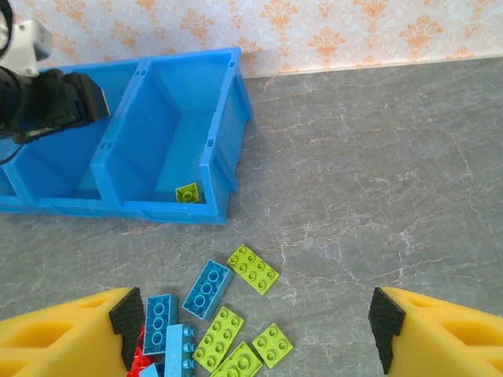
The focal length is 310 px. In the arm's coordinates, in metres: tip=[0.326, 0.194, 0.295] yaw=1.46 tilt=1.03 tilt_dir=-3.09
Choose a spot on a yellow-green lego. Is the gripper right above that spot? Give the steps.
Yellow-green lego: pixel (273, 345)
Going straight down, the gripper lands at: (321, 353)
Offset right in the picture ≈ -0.049 m
Offset up in the picture ≈ 0.008 m
Picture right, in the arm's axes = (cos(yaw), sin(yaw)) = (cos(1.46), sin(1.46)) = (0.111, 0.994)
Picture up, in the arm's axes = (-sin(yaw), cos(yaw)) = (-0.994, 0.111)
Move = offset right × picture right + offset up × picture up = -0.049 × (0.111, 0.994) + 0.008 × (-0.994, 0.111) = (-0.013, -0.048) m
New position = tip + move = (0.326, 0.194) + (-0.013, -0.048) = (0.313, 0.146) m
Distance to move = √((-0.013)² + (-0.048)²) = 0.050 m
Lined up (within 0.02 m)? 0.050 ≥ 0.02, so no
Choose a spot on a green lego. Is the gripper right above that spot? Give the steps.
Green lego: pixel (217, 341)
Going straight down, the gripper lands at: (321, 353)
Offset right in the picture ≈ -0.113 m
Offset up in the picture ≈ 0.014 m
Picture right, in the arm's axes = (cos(yaw), sin(yaw)) = (cos(1.46), sin(1.46)) = (0.111, 0.994)
Picture up, in the arm's axes = (-sin(yaw), cos(yaw)) = (-0.994, 0.111)
Move = offset right × picture right + offset up × picture up = -0.113 × (0.111, 0.994) + 0.014 × (-0.994, 0.111) = (-0.026, -0.111) m
New position = tip + move = (0.326, 0.194) + (-0.026, -0.111) = (0.300, 0.083) m
Distance to move = √((-0.026)² + (-0.111)²) = 0.114 m
Lined up (within 0.02 m)? 0.114 ≥ 0.02, so no
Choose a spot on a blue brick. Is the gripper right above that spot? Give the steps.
Blue brick: pixel (207, 292)
Going straight down, the gripper lands at: (321, 353)
Offset right in the picture ≈ -0.129 m
Offset up in the picture ≈ 0.067 m
Picture right, in the arm's axes = (cos(yaw), sin(yaw)) = (cos(1.46), sin(1.46)) = (0.111, 0.994)
Picture up, in the arm's axes = (-sin(yaw), cos(yaw)) = (-0.994, 0.111)
Move = offset right × picture right + offset up × picture up = -0.129 × (0.111, 0.994) + 0.067 × (-0.994, 0.111) = (-0.081, -0.121) m
New position = tip + move = (0.326, 0.194) + (-0.081, -0.121) = (0.245, 0.073) m
Distance to move = √((-0.081)² + (-0.121)²) = 0.146 m
Lined up (within 0.02 m)? 0.146 ≥ 0.02, so no
